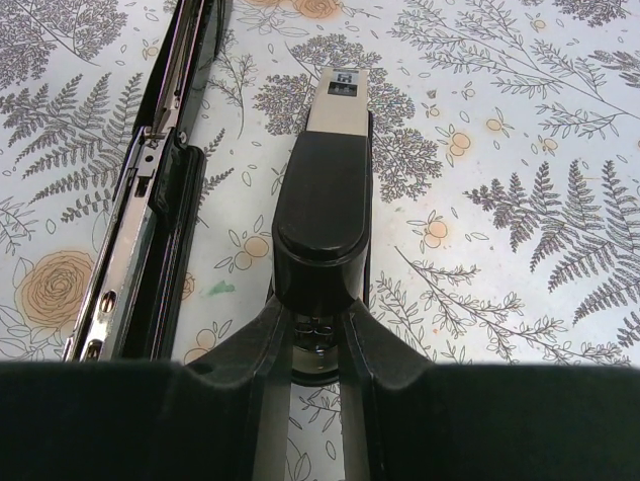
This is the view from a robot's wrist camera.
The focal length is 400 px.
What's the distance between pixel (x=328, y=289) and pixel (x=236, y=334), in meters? Approx. 0.028 meters.
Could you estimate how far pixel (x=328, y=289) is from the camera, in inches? Approx. 4.3 inches.
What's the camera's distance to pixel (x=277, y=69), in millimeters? Approx. 250 millimeters.
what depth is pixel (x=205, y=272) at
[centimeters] Approx. 19.8 centimeters.
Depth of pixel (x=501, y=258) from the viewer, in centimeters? Approx. 20.1 centimeters.
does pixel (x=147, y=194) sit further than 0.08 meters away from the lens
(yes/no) Yes.
